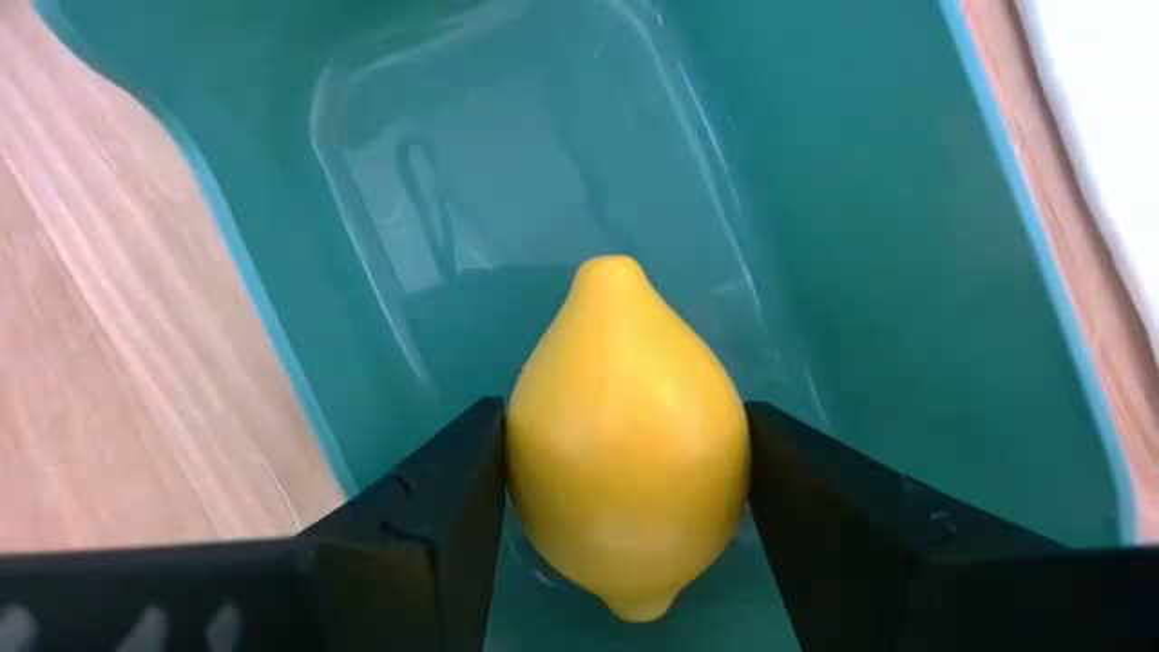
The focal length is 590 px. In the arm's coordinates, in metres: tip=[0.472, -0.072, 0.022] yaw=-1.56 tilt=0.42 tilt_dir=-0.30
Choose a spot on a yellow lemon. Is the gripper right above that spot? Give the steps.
Yellow lemon: at (627, 435)
Where the gripper would land: (638, 433)
Error right in the image ≈ -0.006 m
Error up in the image ≈ 0.002 m
Image right, in the arm's axes = (cos(yaw), sin(yaw)) = (cos(-1.56), sin(-1.56)) = (0.011, -1.000)
Image up, in the arm's axes = (-sin(yaw), cos(yaw)) = (1.000, 0.011)
Move = error right * image right + error up * image up = -0.006 * (0.011, -1.000) + 0.002 * (1.000, 0.011) = (0.002, 0.006) m
Target = tip + move = (0.472, -0.072) + (0.002, 0.006) = (0.474, -0.066) m
Distance to move = sqrt(0.002^2 + 0.006^2) = 0.006 m
Lined up (within 0.02 m)? 0.006 < 0.02, so yes
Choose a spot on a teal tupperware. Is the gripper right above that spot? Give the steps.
Teal tupperware: at (852, 236)
Where the gripper would land: (638, 433)
Error right in the image ≈ 0.040 m
Error up in the image ≈ 0.037 m
Image right, in the arm's axes = (cos(yaw), sin(yaw)) = (cos(-1.56), sin(-1.56)) = (0.011, -1.000)
Image up, in the arm's axes = (-sin(yaw), cos(yaw)) = (1.000, 0.011)
Move = error right * image right + error up * image up = 0.040 * (0.011, -1.000) + 0.037 * (1.000, 0.011) = (0.037, -0.040) m
Target = tip + move = (0.472, -0.072) + (0.037, -0.040) = (0.509, -0.112) m
Distance to move = sqrt(0.037^2 + (-0.040)^2) = 0.054 m
Lined up (within 0.02 m)? 0.054 >= 0.02, so no
